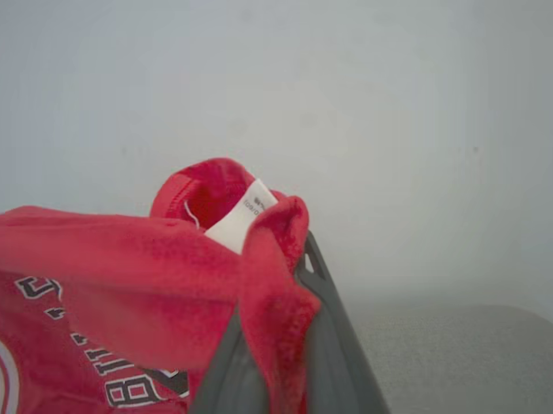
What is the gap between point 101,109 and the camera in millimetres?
443

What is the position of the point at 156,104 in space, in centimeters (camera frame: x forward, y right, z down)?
(43.0, -17.7, -15.3)

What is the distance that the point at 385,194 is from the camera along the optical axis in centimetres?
45.3

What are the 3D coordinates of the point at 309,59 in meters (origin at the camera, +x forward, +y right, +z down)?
(0.382, 0.044, -0.203)

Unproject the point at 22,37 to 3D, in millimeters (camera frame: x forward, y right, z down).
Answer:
(408, -364, -244)

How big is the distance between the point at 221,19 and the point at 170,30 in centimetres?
7.2

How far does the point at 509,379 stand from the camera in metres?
0.27

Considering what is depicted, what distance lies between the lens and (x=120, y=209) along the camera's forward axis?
51.8cm

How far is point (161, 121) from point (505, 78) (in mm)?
503

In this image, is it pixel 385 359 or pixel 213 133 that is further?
pixel 213 133

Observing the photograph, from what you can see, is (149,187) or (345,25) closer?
(345,25)

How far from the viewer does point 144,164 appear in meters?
0.47

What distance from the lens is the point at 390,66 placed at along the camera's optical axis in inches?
14.72

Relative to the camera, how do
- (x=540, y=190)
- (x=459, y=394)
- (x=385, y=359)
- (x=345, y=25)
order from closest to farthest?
(x=459, y=394) < (x=385, y=359) < (x=345, y=25) < (x=540, y=190)

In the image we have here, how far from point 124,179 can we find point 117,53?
0.19 meters

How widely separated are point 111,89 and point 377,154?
410 millimetres

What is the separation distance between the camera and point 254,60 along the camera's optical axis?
39.1cm

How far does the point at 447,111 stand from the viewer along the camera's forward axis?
389 millimetres

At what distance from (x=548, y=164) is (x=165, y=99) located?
601mm

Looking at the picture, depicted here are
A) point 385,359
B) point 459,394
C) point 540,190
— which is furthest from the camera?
point 540,190

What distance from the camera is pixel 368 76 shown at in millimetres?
382

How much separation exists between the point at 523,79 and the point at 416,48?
6.38 inches

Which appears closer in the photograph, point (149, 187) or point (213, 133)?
point (213, 133)
